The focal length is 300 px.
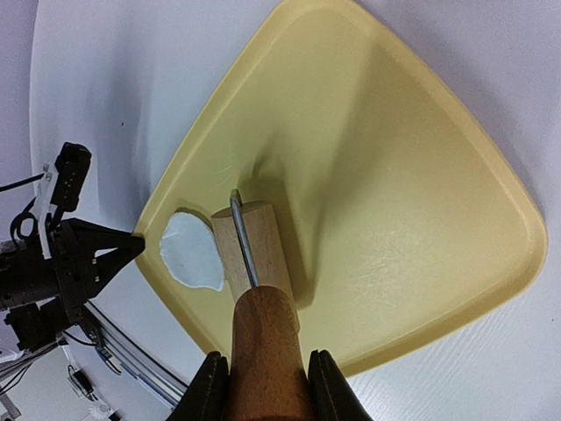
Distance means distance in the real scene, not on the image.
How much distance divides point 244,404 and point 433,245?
14.7 centimetres

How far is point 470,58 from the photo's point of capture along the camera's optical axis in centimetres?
12.5

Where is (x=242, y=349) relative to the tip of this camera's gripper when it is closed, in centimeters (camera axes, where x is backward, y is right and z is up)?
(0.9, -1.2, 0.9)

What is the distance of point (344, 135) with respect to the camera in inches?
6.74

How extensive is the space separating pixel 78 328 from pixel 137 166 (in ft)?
1.591

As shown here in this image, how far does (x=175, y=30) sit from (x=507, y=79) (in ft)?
0.776

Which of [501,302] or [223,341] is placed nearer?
[501,302]

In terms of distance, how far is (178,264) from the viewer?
27.3cm

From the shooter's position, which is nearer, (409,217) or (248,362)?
(248,362)

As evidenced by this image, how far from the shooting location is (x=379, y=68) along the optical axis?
150mm

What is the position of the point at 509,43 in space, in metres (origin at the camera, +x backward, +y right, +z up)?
(-0.110, 0.127, 0.090)

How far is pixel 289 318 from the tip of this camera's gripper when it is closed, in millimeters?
16

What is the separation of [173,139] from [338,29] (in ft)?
0.514

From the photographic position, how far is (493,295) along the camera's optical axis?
0.489 feet

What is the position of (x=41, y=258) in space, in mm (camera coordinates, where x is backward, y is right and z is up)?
(-202, -197, -40)

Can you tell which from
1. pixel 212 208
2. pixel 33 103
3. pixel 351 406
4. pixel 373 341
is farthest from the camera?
pixel 33 103

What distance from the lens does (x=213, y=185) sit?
23.0cm

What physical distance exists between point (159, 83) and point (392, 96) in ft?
0.611

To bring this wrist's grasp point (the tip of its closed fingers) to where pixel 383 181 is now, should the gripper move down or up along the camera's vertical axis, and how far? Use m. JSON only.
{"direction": "up", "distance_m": 0.069}

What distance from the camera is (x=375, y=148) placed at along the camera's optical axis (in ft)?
0.542

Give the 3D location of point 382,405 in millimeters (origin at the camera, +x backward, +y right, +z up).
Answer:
(-216, 95, -170)

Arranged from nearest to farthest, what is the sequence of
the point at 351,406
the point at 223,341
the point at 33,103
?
1. the point at 351,406
2. the point at 223,341
3. the point at 33,103

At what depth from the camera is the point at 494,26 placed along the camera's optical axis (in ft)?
0.366

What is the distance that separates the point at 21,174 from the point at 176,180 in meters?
0.471

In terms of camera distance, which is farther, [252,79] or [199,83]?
[199,83]

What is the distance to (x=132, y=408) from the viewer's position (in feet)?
1.789

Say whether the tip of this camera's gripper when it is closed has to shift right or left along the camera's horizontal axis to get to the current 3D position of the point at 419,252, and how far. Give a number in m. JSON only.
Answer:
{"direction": "right", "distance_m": 0.086}
